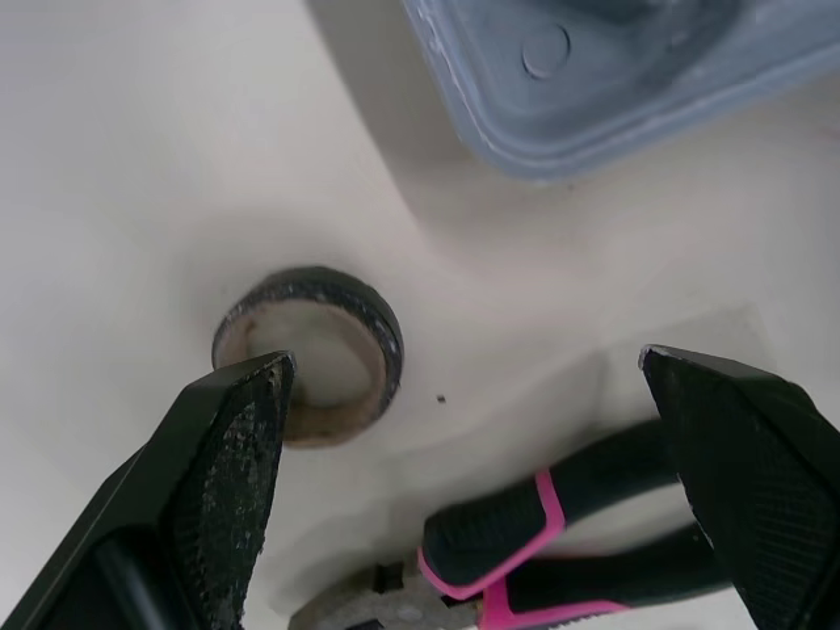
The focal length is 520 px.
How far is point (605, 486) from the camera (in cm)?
11.5
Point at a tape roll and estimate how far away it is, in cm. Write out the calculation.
Position in the image: (310, 353)
Edge pixels: (254, 287), (379, 418)
Apparent size = sqrt((379 - 254)**2 + (418 - 287)**2) = 181 px
Physical size ~ 3.7 cm
Depth = focal length * physical size / apparent size = 520 * 3.7 / 181 = 10.6 cm
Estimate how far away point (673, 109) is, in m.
0.075
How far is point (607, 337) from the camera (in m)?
0.109
